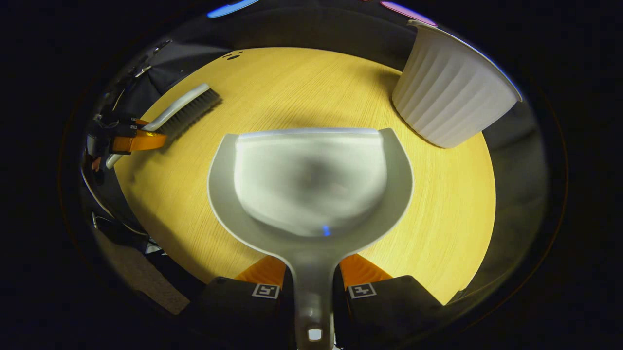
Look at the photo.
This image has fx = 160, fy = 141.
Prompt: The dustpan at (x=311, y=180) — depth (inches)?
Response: 6.6

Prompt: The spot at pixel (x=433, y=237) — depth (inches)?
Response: 6.6

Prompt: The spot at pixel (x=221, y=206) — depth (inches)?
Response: 5.1

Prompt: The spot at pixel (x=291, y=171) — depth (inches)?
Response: 6.7

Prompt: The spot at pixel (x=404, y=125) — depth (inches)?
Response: 9.4

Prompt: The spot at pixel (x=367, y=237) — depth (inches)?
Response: 4.7

